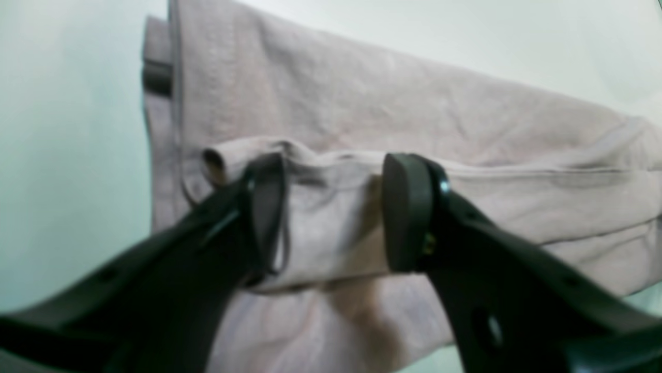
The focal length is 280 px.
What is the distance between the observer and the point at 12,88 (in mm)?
90

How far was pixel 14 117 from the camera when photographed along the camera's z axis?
91 millimetres
